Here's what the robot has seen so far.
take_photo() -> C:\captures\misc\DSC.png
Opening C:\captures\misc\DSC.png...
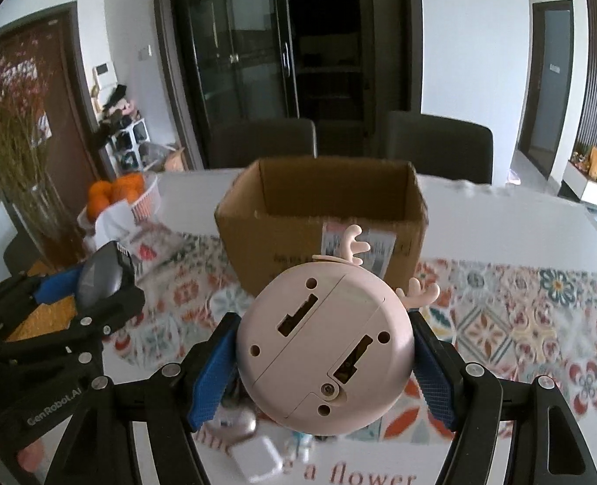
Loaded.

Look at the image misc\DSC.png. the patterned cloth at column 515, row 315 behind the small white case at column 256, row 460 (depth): 9.4 cm.
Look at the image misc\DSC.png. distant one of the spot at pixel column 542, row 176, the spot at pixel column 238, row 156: The spot at pixel column 542, row 176.
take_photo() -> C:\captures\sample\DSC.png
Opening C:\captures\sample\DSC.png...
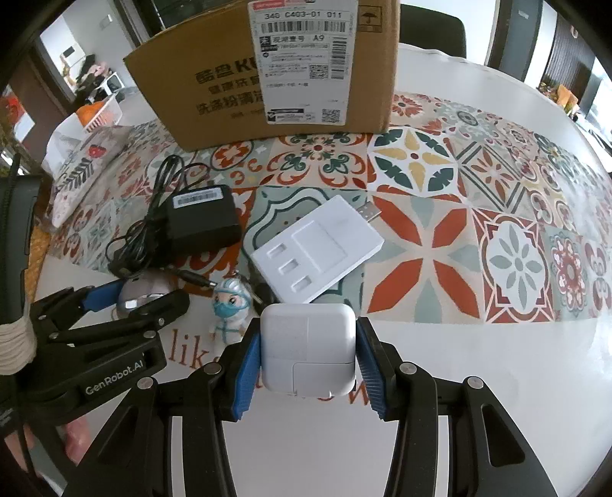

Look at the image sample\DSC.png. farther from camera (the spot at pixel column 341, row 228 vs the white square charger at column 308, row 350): The spot at pixel column 341, row 228.
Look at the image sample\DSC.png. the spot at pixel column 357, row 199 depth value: 17.7 cm.
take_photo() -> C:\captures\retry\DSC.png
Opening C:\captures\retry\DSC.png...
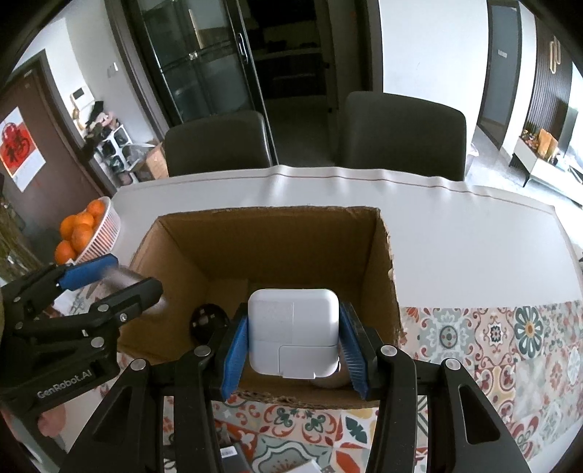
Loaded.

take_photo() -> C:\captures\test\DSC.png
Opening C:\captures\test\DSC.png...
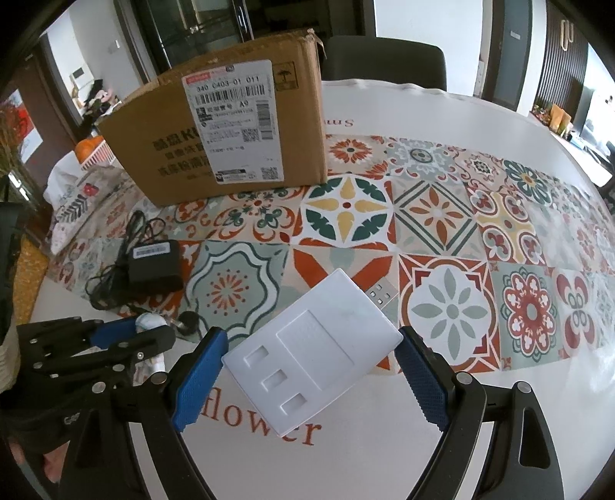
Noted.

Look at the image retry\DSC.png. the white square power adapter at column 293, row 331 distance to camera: 9.8 cm.
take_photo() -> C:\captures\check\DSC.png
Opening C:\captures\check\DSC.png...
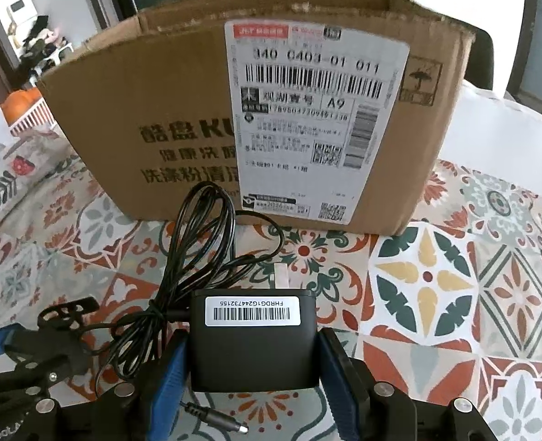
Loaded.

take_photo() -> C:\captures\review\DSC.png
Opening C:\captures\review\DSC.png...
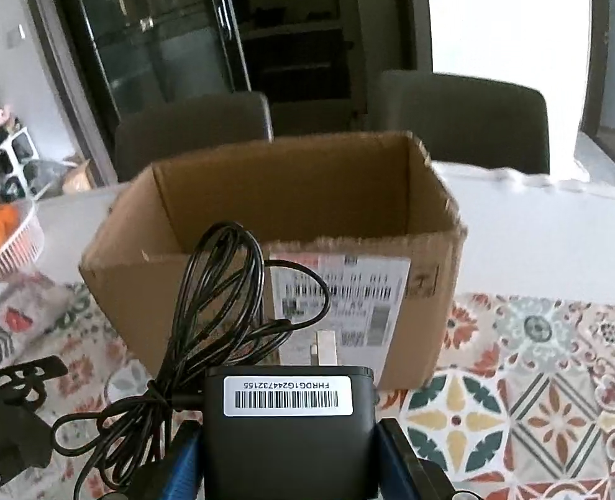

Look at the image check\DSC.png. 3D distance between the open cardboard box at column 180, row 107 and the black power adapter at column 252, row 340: 11.6 cm.
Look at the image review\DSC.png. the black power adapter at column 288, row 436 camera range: 9.6 cm.
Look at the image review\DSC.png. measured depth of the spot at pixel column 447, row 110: 70.9 cm.
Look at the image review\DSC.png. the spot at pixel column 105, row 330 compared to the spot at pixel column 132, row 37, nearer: The spot at pixel column 105, row 330.
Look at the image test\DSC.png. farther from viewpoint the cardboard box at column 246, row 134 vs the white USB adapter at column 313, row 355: The cardboard box.
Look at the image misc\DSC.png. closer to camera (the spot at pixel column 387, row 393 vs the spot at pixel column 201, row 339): The spot at pixel column 387, row 393.
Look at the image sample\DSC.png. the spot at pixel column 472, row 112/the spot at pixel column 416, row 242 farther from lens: The spot at pixel column 472, row 112.
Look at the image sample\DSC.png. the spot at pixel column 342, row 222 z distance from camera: 15.4 cm.
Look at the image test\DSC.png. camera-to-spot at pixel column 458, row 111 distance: 33.3 cm.
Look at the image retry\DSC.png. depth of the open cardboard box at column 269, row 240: 21.7 cm.
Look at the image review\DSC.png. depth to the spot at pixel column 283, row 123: 294.7 cm.
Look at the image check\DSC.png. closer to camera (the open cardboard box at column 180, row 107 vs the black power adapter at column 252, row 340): The black power adapter.
